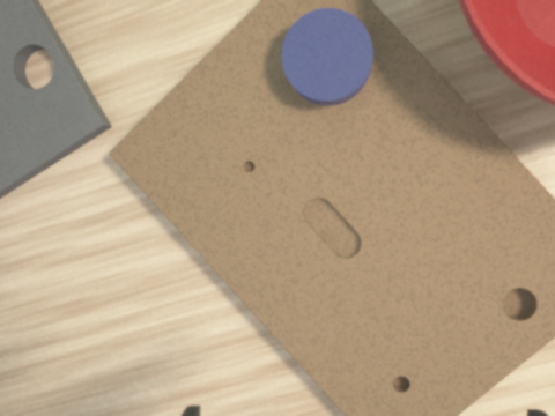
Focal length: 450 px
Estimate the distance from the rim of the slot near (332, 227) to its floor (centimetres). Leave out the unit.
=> 0.3
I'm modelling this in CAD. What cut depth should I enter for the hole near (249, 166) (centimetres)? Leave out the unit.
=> 0.4
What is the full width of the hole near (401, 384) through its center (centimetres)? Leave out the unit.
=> 0.8
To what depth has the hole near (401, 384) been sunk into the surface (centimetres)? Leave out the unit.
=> 0.7
